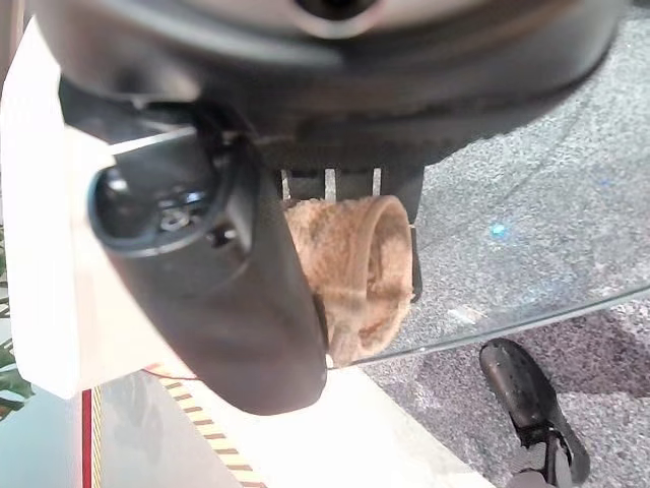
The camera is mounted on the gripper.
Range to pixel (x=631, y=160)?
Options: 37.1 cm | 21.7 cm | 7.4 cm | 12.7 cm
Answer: 37.1 cm
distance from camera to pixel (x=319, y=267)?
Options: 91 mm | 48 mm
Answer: 91 mm
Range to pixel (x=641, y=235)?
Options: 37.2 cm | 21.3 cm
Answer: 37.2 cm
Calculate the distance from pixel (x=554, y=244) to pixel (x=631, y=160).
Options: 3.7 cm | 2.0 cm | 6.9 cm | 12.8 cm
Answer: 12.8 cm
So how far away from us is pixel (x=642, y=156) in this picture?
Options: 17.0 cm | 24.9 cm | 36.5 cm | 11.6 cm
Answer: 36.5 cm
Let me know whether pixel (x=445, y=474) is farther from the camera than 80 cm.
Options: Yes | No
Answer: No
